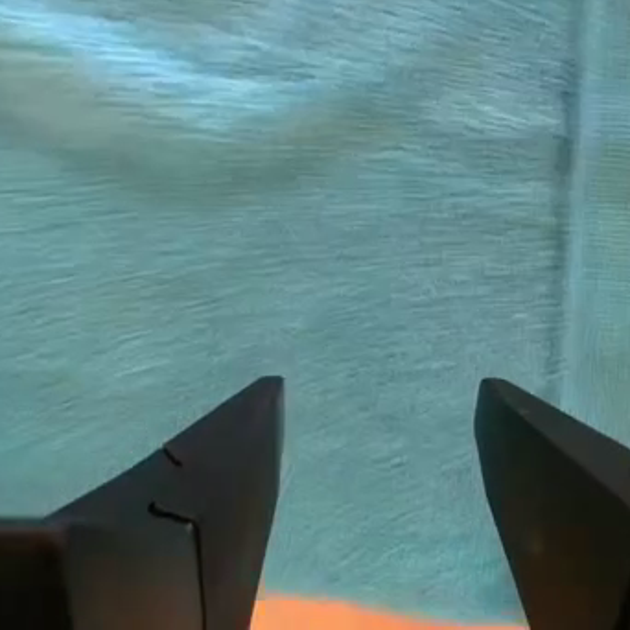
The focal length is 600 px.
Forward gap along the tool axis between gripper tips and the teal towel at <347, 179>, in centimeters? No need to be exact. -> About 8 cm along the axis.
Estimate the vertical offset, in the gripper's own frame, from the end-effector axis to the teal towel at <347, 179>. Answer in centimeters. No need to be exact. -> Move the gripper 3 cm up.
